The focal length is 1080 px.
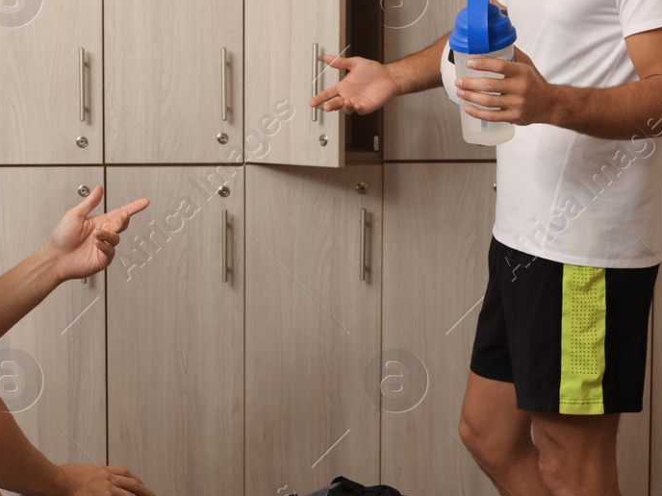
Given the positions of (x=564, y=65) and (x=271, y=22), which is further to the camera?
(x=271, y=22)

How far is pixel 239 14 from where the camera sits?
2.57 metres

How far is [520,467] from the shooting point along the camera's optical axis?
2302 mm

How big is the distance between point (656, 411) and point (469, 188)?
0.74 metres

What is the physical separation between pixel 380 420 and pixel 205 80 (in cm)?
95

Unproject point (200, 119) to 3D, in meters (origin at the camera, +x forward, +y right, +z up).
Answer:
(2.58, -0.31, 0.31)

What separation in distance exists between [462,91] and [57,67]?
118 centimetres

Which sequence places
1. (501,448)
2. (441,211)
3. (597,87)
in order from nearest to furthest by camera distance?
(597,87), (501,448), (441,211)

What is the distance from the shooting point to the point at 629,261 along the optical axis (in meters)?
2.04

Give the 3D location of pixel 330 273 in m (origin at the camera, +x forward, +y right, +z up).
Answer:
(2.69, 0.00, -0.06)

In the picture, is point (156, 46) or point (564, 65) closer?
point (564, 65)

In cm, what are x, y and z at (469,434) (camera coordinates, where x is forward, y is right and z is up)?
(234, 28, -39)

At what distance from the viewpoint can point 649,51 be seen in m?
1.86

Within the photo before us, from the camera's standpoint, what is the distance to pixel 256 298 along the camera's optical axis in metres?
2.67

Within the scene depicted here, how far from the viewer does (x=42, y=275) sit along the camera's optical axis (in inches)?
73.7

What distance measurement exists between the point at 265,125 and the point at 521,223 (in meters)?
0.73

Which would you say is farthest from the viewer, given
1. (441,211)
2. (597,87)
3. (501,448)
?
(441,211)

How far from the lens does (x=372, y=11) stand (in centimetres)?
271

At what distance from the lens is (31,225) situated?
2.54m

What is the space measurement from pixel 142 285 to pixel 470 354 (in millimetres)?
829

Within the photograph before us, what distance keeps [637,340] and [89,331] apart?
1.28 meters

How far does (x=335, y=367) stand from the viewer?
2.72 meters

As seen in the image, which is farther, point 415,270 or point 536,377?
point 415,270
